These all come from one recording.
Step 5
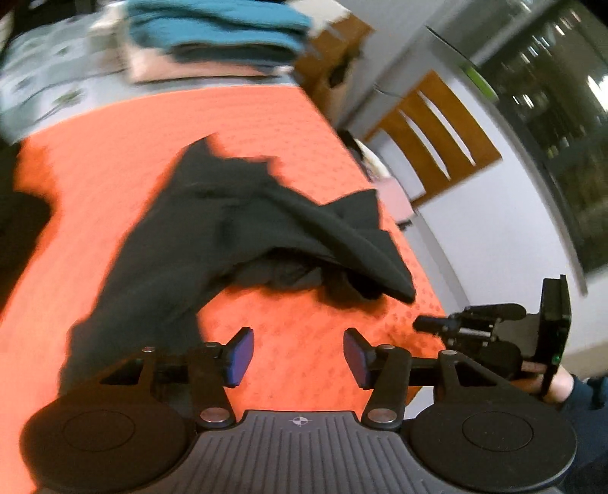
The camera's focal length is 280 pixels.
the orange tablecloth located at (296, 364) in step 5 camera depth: 30.6 centimetres.
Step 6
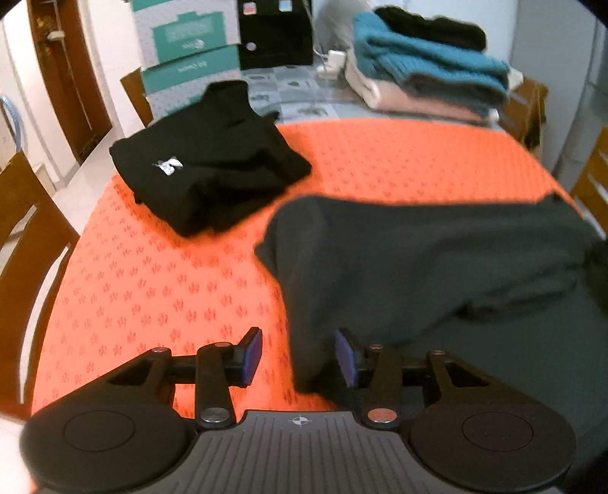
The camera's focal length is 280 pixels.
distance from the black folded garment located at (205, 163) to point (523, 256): 37.8 centimetres.
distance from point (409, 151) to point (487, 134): 25.0 centimetres.
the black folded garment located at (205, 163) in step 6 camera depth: 31.2 centimetres.
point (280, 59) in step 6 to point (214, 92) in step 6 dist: 53.8 centimetres.
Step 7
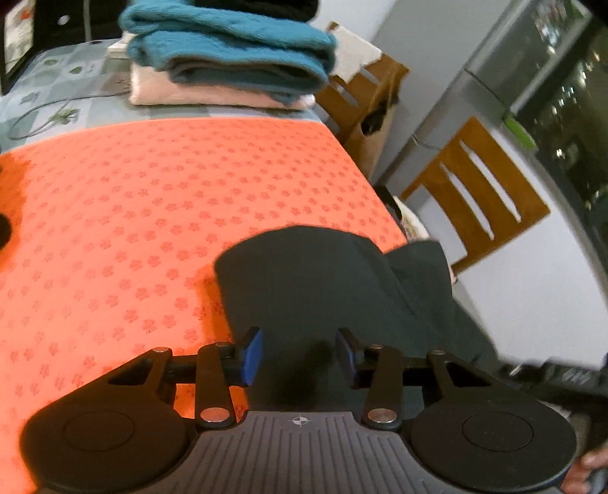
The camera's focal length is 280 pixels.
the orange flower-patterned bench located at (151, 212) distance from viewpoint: 25.9 centimetres.
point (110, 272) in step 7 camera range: 21.3 centimetres.
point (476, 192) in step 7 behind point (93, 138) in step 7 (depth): 53.2 centimetres.
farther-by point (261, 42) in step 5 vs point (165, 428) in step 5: 30.2 centimetres.
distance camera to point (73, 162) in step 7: 24.6 centimetres.
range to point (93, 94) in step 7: 31.9 centimetres.
